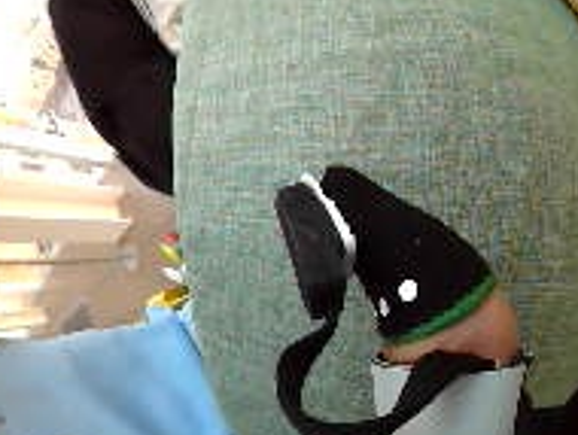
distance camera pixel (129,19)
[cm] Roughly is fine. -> About 26 cm.
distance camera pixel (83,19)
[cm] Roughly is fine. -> About 21 cm.
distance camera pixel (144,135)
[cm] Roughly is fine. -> About 34 cm.
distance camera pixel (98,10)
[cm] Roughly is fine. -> About 21 cm.
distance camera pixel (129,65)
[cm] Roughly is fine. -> About 29 cm.
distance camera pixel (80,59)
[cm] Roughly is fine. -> About 24 cm.
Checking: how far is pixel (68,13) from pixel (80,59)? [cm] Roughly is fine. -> About 10 cm.
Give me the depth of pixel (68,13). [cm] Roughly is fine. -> About 19 cm.
